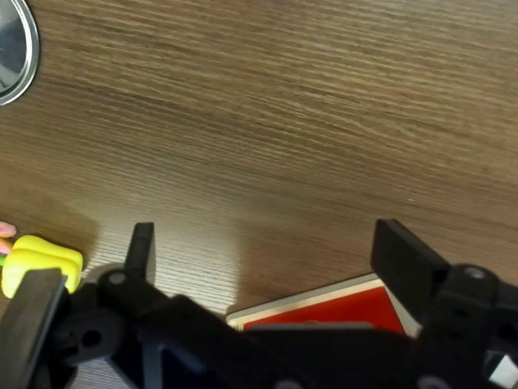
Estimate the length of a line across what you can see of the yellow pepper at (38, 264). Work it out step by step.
Actual size ≈ 6.1 cm
Opposite edges: (2, 267), (82, 261)
Size in pixels = sqrt((82 - 2)^2 + (267 - 261)^2) = 80 px
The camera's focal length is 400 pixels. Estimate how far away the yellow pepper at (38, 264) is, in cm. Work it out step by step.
Distance = focal length * actual size / size in pixels = 400 * 6.1 / 80 = 30.5 cm
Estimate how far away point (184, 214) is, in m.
0.316
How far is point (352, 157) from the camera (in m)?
0.277
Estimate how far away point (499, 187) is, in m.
0.273
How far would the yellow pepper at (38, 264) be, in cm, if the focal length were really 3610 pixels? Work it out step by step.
Distance = focal length * actual size / size in pixels = 3610 * 6.1 / 80 = 275.3 cm
